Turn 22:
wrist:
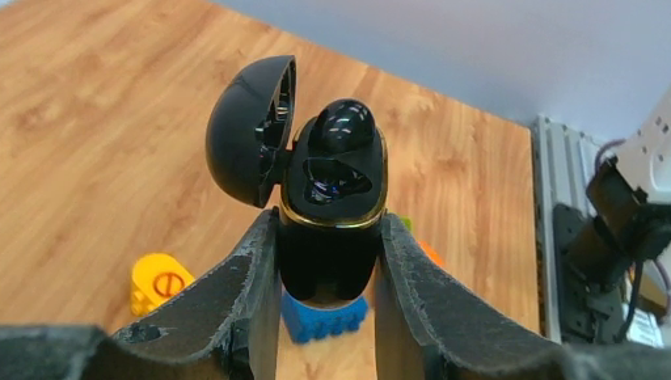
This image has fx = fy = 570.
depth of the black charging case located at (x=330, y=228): 0.114 m
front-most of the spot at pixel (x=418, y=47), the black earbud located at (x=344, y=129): the black earbud located at (x=344, y=129)
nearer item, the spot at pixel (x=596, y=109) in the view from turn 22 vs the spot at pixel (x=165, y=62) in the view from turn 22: the spot at pixel (x=165, y=62) in the view from turn 22
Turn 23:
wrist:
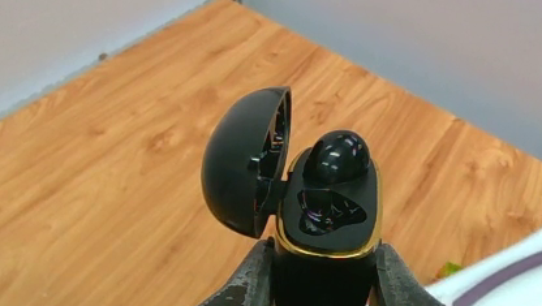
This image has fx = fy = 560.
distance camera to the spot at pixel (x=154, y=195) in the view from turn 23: 0.640 m
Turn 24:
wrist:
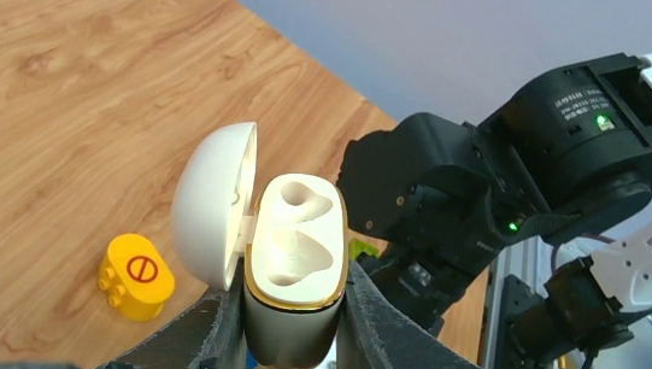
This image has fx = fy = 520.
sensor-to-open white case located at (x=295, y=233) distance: 0.119 m
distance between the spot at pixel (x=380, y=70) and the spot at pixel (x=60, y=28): 0.468 m
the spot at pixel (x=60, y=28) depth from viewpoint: 0.555 m
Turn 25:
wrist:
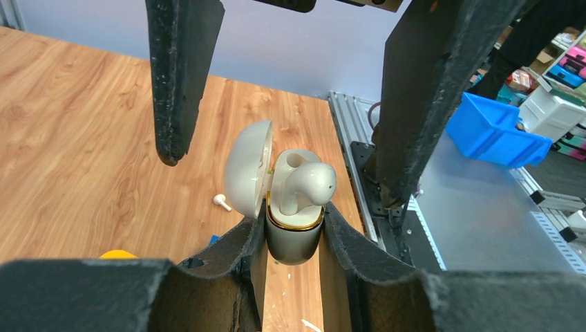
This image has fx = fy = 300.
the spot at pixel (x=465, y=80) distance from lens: 0.081 m
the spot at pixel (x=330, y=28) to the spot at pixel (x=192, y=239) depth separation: 0.299 m
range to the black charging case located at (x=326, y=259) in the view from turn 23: 0.110 m
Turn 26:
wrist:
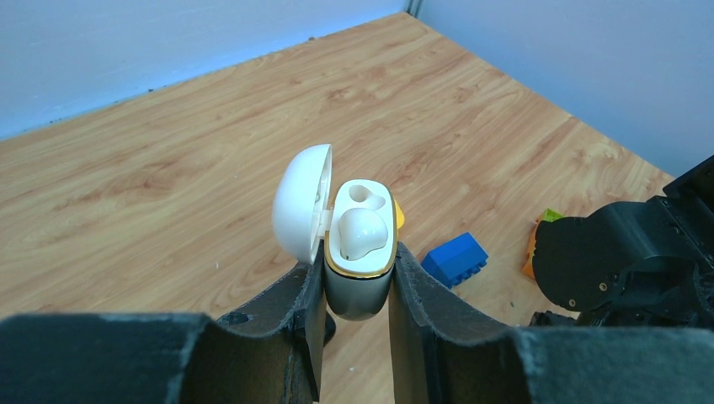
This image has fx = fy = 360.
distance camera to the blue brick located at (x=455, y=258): 0.408 m
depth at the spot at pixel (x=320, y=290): 0.109 m
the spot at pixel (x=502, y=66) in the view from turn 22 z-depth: 0.848 m
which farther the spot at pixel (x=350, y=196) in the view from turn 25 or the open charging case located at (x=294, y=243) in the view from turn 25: the spot at pixel (x=350, y=196) in the view from turn 25
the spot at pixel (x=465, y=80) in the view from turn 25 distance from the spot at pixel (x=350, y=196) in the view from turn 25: 0.487 m
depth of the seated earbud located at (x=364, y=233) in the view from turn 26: 0.108 m
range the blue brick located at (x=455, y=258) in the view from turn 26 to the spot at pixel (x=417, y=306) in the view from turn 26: 0.336 m
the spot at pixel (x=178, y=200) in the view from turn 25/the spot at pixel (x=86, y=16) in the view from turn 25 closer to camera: the spot at pixel (x=178, y=200) in the view from turn 25
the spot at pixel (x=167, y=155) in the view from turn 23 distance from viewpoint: 0.690 m
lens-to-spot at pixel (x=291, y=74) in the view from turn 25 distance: 0.775 m
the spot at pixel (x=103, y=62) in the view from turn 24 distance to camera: 0.557 m
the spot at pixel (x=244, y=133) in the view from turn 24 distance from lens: 0.124 m
